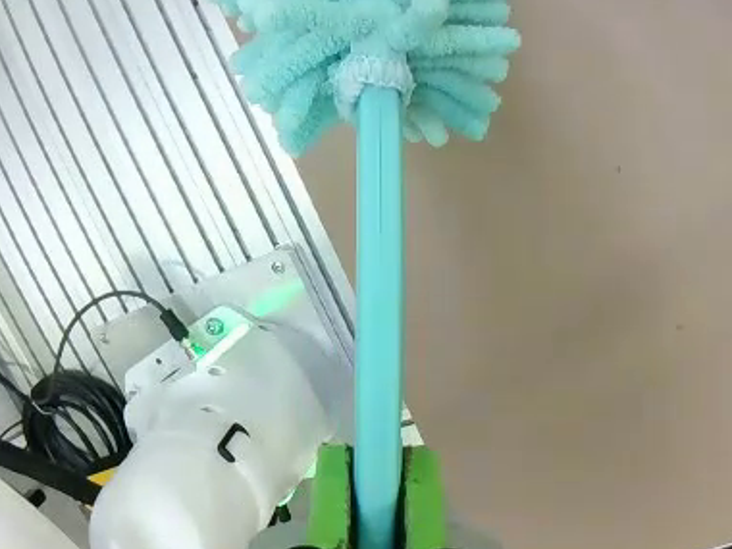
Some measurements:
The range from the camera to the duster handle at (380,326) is 14.4 centimeters.
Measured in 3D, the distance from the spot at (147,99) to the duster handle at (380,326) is 49.6 centimeters.
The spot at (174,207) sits 61.1 centimeters from the camera.
